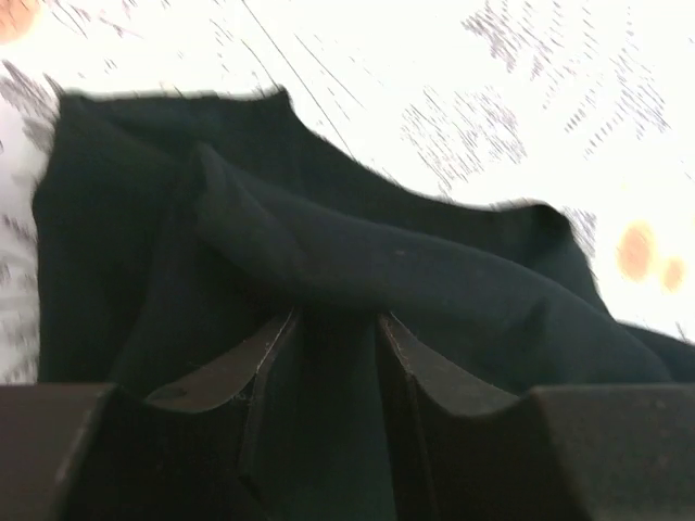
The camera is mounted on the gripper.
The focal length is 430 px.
In the depth comparison of the point at (266, 423) and the point at (41, 89), the closer one is the point at (266, 423).
The Euclidean distance from the point at (49, 105) to the point at (340, 169) measures 10.1 centimetres.
The depth of the point at (447, 64) is 18.7 centimetres.
Comparing how far the point at (514, 160) and the point at (340, 169) are from the camera, the farther is the point at (514, 160).
The nearer to the camera, of the point at (49, 105) and the point at (559, 42), is the point at (49, 105).
